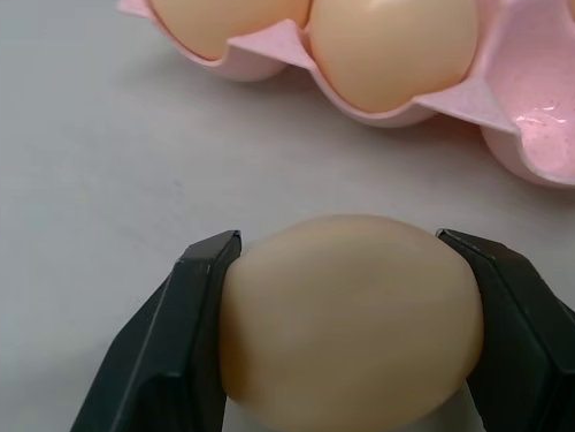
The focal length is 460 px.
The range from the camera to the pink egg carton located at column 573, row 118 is 0.106 m.
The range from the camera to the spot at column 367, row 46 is 0.089 m.
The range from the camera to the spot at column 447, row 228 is 0.104 m.
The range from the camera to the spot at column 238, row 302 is 0.074 m.
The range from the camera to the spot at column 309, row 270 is 0.073 m.
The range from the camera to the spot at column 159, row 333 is 0.064 m.
